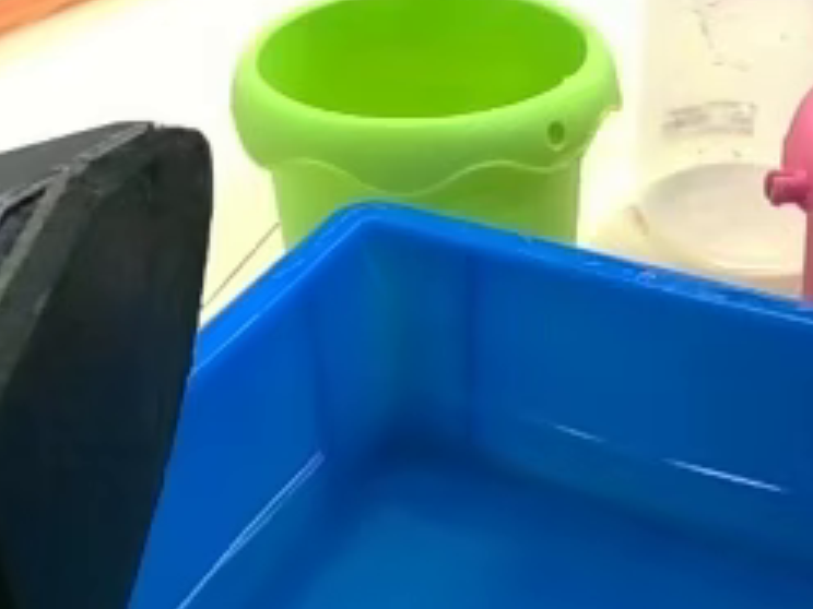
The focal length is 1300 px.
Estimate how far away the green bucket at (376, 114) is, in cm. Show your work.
Physical size ≈ 10.5 cm
Edge pixels: (234, 116), (608, 111)
Size in pixels = √((608 - 234)² + (116 - 111)²) = 374 px
Distance = focal length × physical size / size in pixels = 1300 × 10.5 / 374 = 36.5 cm
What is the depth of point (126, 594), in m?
0.079
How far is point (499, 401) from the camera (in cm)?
34.1
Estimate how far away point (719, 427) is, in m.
0.317
